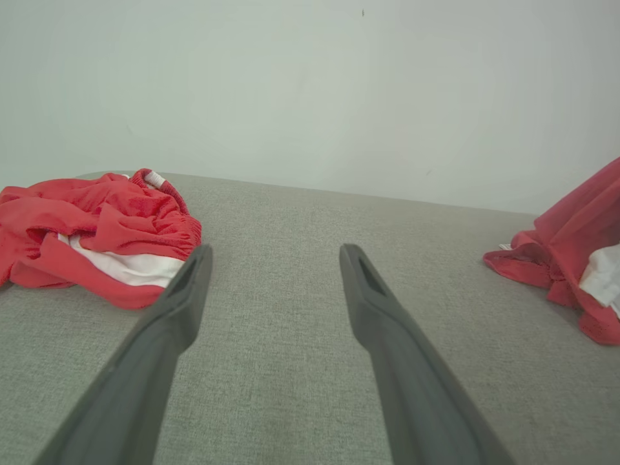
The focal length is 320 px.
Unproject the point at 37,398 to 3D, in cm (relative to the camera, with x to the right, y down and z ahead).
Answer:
(-16.1, 9.9, 15.8)

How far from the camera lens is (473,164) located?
644 millimetres

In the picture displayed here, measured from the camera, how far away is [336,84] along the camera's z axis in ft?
1.85

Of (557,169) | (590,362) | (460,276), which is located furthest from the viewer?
(557,169)

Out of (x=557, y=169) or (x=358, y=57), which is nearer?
(x=358, y=57)

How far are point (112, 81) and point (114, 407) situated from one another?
653 mm

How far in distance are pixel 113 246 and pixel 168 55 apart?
1.503 feet

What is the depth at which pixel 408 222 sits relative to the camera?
0.40 metres

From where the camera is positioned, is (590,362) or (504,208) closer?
(590,362)

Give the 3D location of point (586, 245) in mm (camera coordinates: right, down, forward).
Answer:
(232, 11, 281)

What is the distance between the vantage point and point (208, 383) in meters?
0.18

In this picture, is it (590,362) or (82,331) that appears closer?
(82,331)

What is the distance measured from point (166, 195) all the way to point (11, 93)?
0.53 meters

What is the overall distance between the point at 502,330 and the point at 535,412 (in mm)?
66

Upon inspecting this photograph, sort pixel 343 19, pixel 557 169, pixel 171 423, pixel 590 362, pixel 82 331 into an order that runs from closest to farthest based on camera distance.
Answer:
pixel 171 423 → pixel 82 331 → pixel 590 362 → pixel 343 19 → pixel 557 169

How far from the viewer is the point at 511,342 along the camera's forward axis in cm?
25.2

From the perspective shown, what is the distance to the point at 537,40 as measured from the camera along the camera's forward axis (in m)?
0.55

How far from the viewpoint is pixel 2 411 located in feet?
0.49

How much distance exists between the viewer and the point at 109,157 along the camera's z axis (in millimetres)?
589

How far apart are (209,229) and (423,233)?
24.4 cm

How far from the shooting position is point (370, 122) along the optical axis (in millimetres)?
597

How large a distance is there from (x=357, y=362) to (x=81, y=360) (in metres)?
0.18

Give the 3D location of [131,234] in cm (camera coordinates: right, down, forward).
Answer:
(-12.6, 0.1, 20.7)
